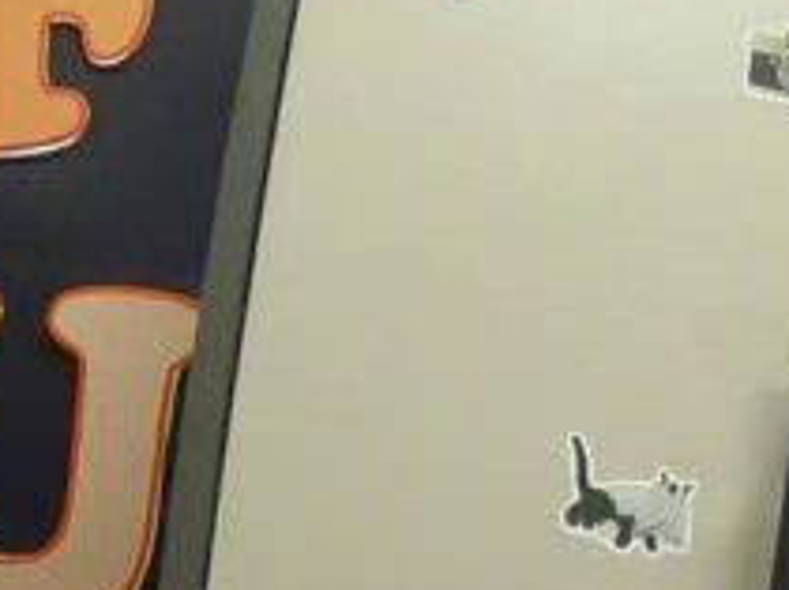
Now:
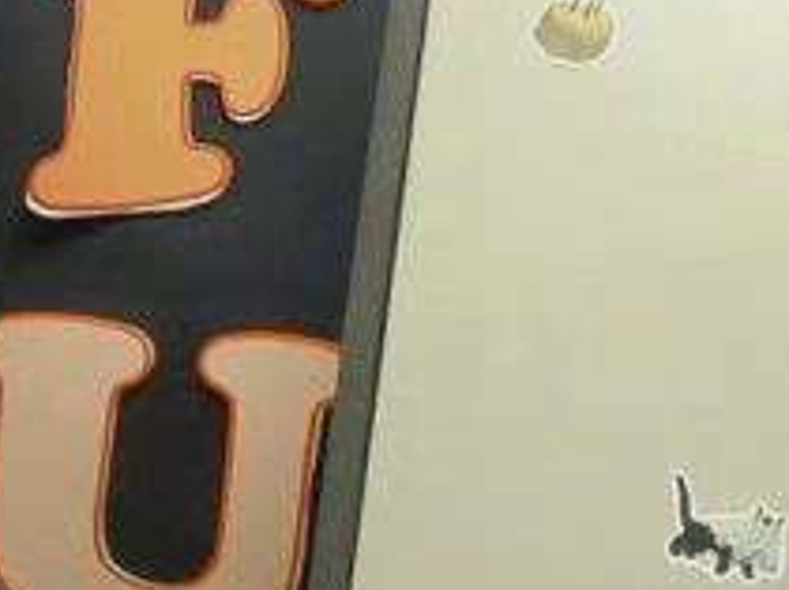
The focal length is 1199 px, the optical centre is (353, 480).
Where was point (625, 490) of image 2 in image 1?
[520, 453]
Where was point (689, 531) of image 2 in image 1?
[587, 499]
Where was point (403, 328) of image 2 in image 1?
[272, 281]
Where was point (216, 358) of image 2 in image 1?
[66, 314]
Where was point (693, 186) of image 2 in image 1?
[598, 123]
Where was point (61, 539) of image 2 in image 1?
out of view
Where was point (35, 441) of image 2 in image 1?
out of view
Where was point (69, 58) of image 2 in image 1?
out of view
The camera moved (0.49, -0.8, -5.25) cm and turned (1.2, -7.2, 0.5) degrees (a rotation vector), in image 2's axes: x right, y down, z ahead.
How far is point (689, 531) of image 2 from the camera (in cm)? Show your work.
Same point in image 1: (587, 499)
Lens distortion: too large to triangulate
Estimated depth ≈ 48.4 cm
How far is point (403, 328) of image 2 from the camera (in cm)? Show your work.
Same point in image 1: (272, 281)
Lens distortion: too large to triangulate
Estimated depth ≈ 49.9 cm
